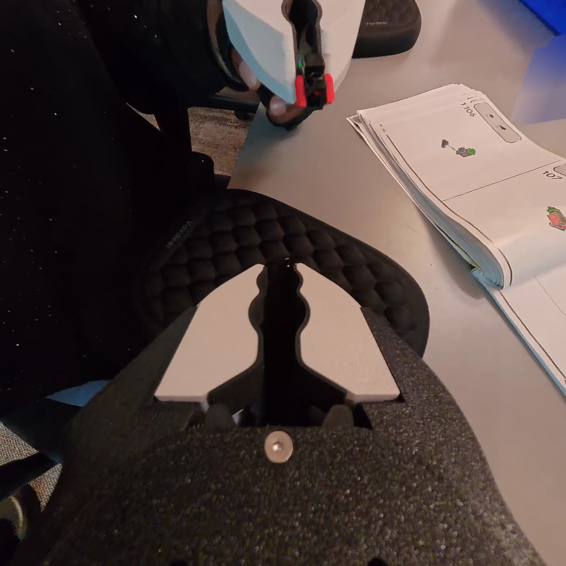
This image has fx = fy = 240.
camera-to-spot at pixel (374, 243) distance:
0.180 meters
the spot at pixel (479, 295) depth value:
0.166 meters
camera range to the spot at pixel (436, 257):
0.176 meters
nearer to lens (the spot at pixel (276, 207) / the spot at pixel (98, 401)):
The spot at pixel (98, 401)
